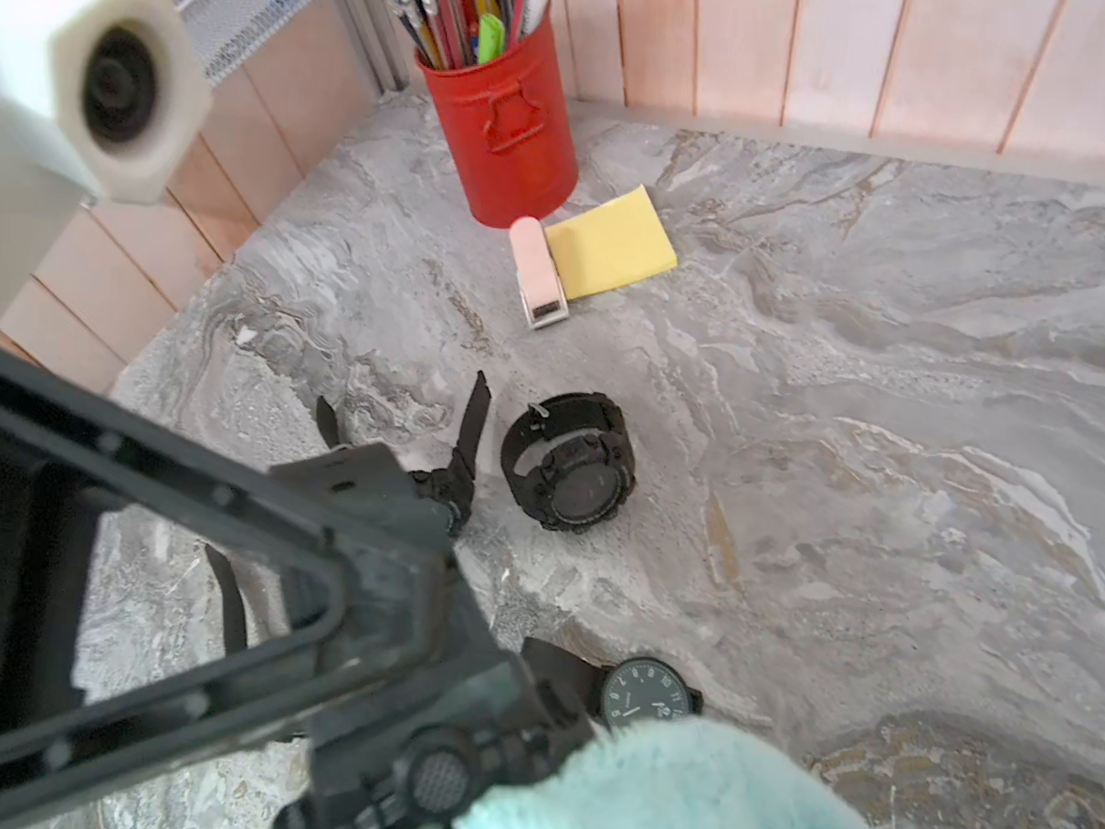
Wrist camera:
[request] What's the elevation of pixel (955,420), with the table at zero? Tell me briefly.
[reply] Pixel (955,420) is 0 millimetres above the table.
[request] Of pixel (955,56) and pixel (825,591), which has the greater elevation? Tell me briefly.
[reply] The one that's higher is pixel (955,56).
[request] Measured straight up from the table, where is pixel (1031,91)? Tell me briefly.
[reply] Pixel (1031,91) is 16 millimetres above the table.
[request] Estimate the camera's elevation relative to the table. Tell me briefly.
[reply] The camera is 303 millimetres above the table.
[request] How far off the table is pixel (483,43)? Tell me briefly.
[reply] Pixel (483,43) is 121 millimetres above the table.
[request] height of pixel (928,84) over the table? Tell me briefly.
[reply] Pixel (928,84) is 15 millimetres above the table.
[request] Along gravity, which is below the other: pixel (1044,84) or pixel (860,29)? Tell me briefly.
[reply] Of pixel (1044,84) and pixel (860,29), pixel (1044,84) is lower.
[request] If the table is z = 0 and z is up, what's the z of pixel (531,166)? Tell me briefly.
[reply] Measured up from the table, pixel (531,166) is at 39 millimetres.
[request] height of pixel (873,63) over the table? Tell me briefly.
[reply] Pixel (873,63) is 25 millimetres above the table.
